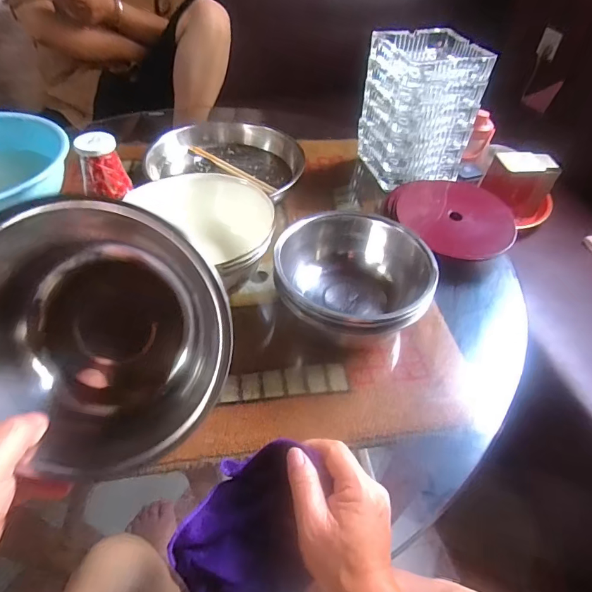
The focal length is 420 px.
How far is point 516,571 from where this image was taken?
2.934 ft

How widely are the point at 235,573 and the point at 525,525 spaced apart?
0.786m

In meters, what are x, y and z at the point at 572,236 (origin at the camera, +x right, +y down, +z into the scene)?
(0.695, -0.149, 1.059)

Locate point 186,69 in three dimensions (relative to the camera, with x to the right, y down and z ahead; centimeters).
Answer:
(-27.0, -55.9, 104.0)

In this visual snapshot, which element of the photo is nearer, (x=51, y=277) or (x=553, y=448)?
(x=51, y=277)

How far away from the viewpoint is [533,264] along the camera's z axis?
1.016 metres

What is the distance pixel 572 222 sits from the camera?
106.7cm

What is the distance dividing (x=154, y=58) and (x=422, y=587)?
4.162 ft

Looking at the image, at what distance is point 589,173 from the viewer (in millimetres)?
1019

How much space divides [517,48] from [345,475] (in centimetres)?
180.2

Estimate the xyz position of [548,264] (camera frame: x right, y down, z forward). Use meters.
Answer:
(0.595, -0.075, 0.991)

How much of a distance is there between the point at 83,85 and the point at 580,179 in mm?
1283

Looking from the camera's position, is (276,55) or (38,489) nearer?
(38,489)

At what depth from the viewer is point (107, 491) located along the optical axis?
943 millimetres

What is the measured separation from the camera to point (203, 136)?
0.812 metres

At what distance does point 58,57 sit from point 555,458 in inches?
59.42

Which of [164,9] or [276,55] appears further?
[276,55]

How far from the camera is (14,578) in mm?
799

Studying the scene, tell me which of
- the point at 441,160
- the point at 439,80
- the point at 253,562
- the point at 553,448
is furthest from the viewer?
the point at 553,448

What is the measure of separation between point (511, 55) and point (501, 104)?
0.173 metres

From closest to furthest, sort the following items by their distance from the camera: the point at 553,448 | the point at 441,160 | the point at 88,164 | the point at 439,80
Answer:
the point at 88,164 → the point at 439,80 → the point at 441,160 → the point at 553,448

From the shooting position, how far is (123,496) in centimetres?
94.2

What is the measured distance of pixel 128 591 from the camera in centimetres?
40.6
